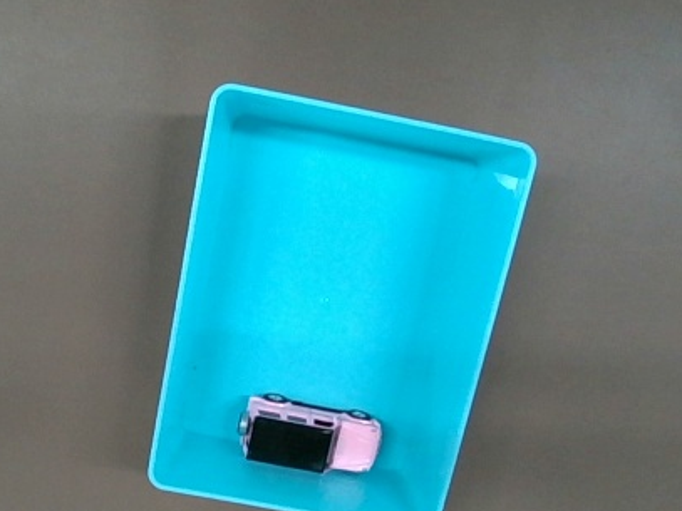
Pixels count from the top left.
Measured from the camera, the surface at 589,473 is 64.1 centimeters away.
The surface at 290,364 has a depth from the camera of 59.8 centimeters.
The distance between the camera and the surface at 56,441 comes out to 58.8 centimeters.
